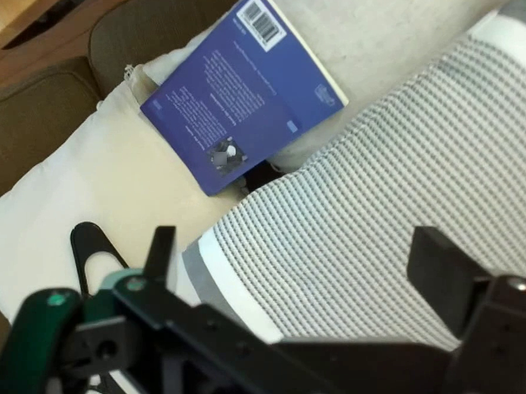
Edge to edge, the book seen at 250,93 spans 6.0 inches.
